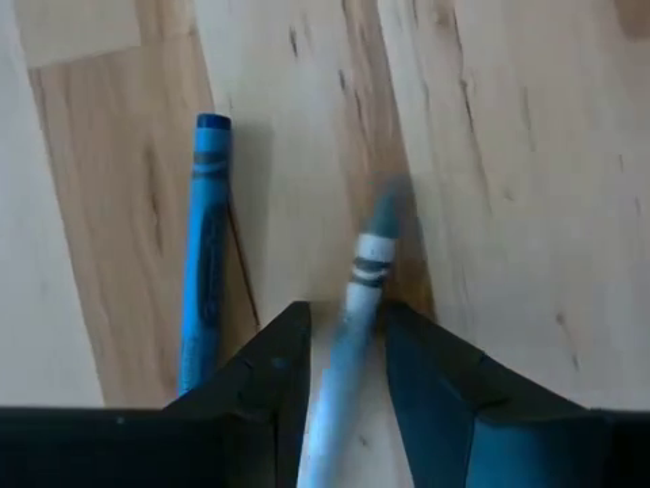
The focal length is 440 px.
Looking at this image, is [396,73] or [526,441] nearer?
[526,441]

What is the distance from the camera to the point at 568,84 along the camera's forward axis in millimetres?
106

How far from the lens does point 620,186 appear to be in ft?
0.352

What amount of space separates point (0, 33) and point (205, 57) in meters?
0.049

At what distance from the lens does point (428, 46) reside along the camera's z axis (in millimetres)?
104

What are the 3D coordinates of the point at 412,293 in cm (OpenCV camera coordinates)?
(2.1, 1.2, 10.8)

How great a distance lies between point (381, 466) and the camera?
11.0 centimetres

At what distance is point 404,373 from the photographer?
86mm

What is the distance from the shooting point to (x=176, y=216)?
0.345ft

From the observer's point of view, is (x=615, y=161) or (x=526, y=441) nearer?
(x=526, y=441)

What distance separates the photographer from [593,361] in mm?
110

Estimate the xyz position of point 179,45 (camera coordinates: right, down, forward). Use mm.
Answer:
(-35, -47, 103)

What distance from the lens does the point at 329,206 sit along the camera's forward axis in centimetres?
10.6

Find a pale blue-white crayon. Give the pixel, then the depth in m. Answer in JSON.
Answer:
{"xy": [366, 265], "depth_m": 0.101}

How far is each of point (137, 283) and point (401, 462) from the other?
0.261 feet

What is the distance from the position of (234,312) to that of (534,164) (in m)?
0.081

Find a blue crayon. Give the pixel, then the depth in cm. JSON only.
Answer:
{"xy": [205, 258], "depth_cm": 9.8}

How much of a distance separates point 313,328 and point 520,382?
5.2 centimetres
